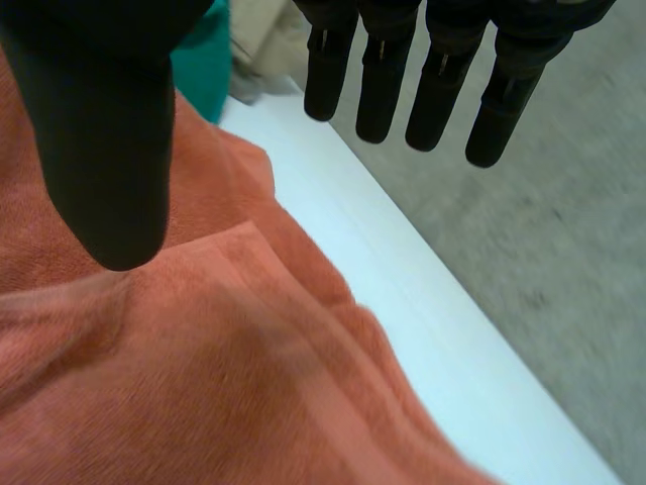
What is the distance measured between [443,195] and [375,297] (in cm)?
26.9

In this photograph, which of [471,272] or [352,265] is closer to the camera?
[352,265]

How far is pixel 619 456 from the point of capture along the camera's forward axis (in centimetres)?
49.2

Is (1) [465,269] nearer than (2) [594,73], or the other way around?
(2) [594,73]

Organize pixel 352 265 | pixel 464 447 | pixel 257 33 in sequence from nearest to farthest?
1. pixel 464 447
2. pixel 352 265
3. pixel 257 33

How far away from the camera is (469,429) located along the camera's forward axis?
1.257 feet

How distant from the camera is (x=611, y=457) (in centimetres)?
49.6

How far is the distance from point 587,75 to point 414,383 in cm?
44.3

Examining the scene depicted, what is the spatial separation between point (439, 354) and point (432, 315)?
0.192ft

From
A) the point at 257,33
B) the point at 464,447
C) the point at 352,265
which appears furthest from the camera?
the point at 257,33

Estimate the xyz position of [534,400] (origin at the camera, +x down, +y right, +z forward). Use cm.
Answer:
(20.5, 27.3, 50.1)

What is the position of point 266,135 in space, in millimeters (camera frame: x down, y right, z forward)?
(-142, -72, 549)

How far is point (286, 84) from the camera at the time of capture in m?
0.732

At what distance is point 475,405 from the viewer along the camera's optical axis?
1.363 feet

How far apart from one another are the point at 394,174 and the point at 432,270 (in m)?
0.190

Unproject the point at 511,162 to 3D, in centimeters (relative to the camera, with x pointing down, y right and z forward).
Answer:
(-11.0, 27.3, 56.3)

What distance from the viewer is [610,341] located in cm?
49.4

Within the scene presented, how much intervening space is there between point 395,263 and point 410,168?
0.692 feet

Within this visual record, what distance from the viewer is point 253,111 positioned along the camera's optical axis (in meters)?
0.573

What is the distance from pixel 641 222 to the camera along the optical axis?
47.1 centimetres

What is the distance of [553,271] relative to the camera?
533 mm

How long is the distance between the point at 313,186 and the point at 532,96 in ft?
1.069
